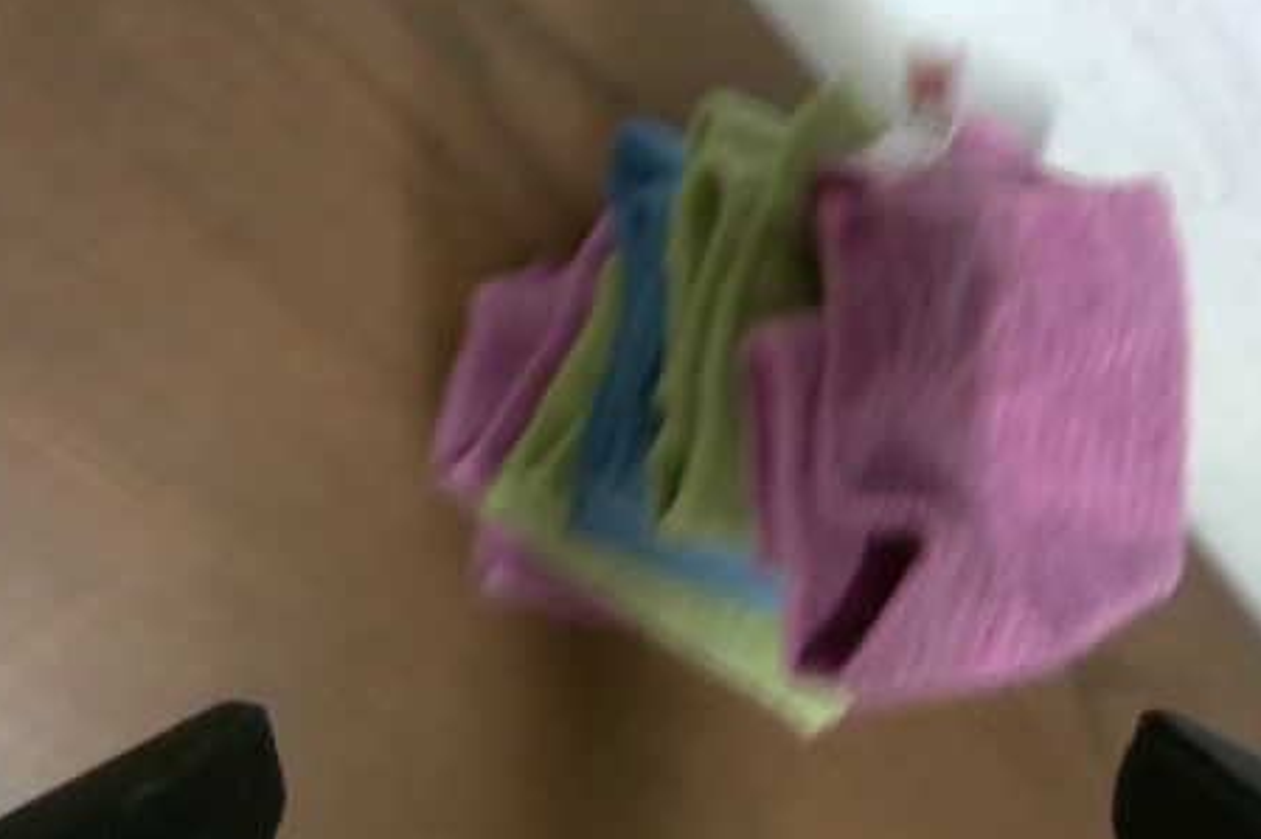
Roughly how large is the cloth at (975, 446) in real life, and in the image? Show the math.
Real span ~ 12.6 cm
Opposite edges: (946, 158), (1000, 683)
Apparent span = sqrt((1000 - 946)**2 + (683 - 158)**2) = 528 px
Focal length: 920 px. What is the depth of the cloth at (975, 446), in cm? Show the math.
Depth = focal length * real span / apparent span = 920 * 12.6 / 528 = 22.0 cm
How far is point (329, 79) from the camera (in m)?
0.276
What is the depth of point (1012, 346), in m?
0.213
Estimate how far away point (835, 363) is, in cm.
19.4
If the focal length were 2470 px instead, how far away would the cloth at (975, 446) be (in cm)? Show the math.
Depth = focal length * real span / apparent span = 2470 * 12.6 / 528 = 58.9 cm
